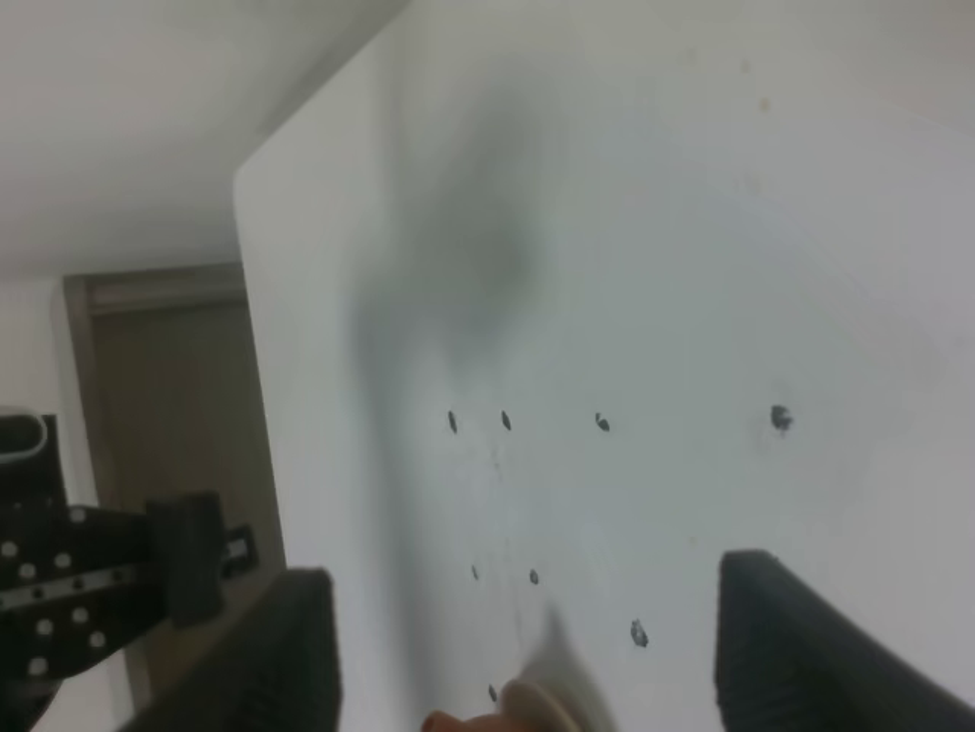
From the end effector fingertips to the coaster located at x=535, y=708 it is 345 millimetres.
